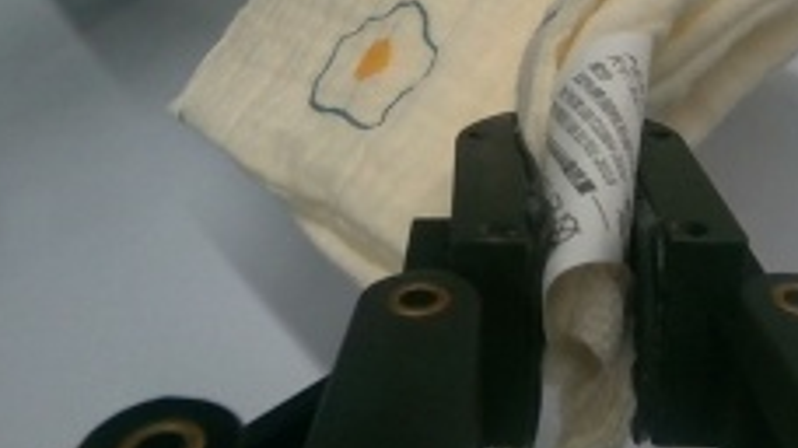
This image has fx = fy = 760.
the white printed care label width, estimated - 1.0 cm
